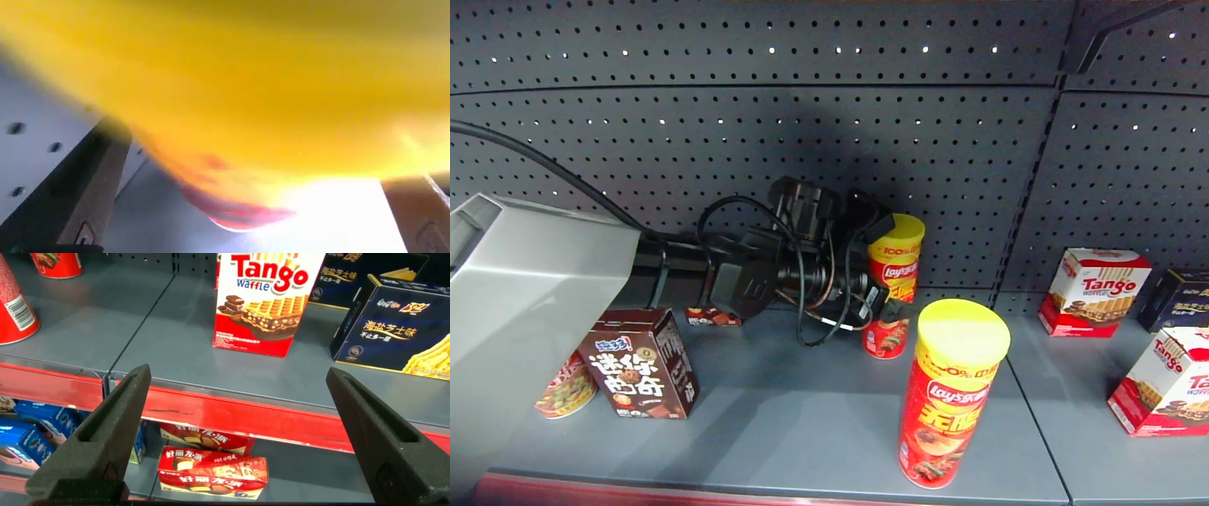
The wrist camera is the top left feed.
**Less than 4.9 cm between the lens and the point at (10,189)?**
No

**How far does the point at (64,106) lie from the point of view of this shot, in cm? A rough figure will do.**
12 cm

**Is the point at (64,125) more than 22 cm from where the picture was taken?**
No

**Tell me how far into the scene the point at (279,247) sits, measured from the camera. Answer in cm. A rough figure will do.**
19 cm

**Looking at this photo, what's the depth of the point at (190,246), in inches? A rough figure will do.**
8 in

